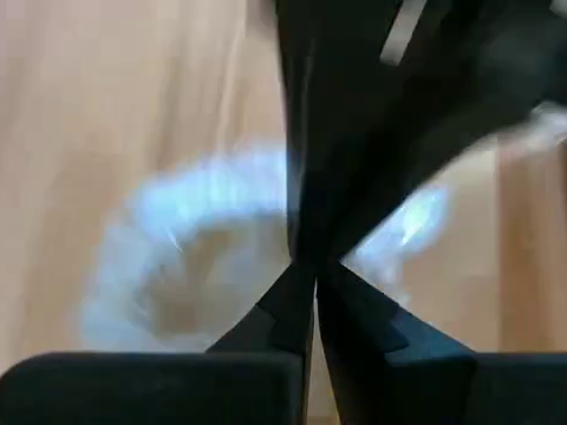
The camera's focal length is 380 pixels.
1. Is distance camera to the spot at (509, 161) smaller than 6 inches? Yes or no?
No
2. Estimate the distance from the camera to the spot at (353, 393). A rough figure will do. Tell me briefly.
It's roughly 3 inches from the lens.
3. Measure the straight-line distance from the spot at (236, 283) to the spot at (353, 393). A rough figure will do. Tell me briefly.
About 5 inches apart.
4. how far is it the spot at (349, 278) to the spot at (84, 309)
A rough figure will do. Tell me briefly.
Straight line: 6 inches.
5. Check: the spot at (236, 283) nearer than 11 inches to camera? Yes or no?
Yes
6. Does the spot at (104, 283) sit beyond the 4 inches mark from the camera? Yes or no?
Yes
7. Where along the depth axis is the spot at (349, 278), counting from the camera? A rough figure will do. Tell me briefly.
3 inches or so.
